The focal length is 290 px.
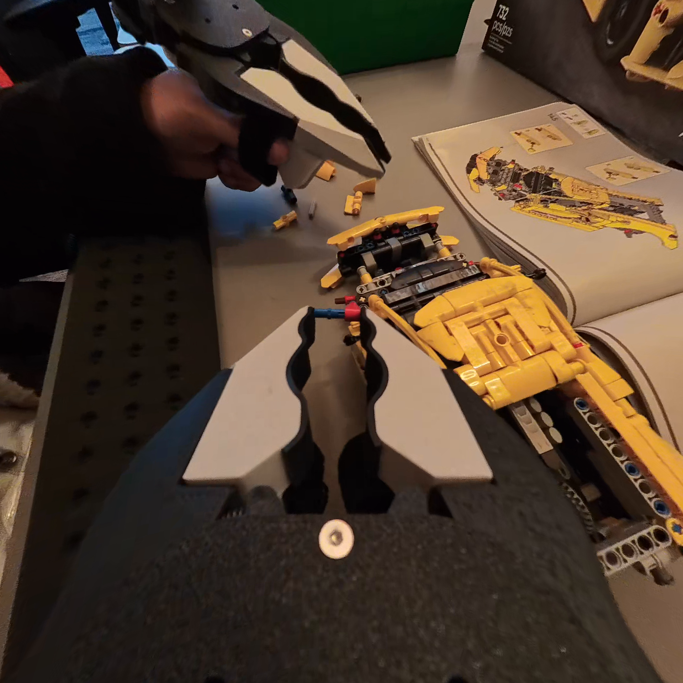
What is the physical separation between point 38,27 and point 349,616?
103.4cm

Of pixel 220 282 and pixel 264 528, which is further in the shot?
pixel 220 282

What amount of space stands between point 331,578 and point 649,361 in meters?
0.218

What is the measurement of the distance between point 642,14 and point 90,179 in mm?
498

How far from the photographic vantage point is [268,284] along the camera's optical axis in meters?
0.246

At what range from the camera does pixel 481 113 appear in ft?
1.112

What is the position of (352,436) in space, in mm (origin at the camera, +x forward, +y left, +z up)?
(186, -7, -62)

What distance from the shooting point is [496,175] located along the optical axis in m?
0.286

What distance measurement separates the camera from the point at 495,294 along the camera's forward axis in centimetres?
15.0

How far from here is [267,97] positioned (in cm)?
17.1

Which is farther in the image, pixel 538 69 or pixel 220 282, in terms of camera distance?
pixel 538 69

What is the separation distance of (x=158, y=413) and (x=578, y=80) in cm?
52.5

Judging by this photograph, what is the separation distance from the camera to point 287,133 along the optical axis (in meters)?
0.182

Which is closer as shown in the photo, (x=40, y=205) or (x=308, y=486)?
(x=308, y=486)

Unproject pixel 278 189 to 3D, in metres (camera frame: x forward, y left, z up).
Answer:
(0.299, 0.066, 0.158)

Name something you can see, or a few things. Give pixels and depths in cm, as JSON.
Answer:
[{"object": "yellow Lego car", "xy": [491, 332], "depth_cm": 14.0}, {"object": "blue-and-red pin", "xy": [336, 313], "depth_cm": 14.6}, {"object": "instruction booklet", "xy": [598, 251], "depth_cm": 20.8}, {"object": "grey table", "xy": [266, 266], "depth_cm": 25.4}]

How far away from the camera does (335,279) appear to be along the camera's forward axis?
0.234 meters

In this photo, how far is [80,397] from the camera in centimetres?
17.9
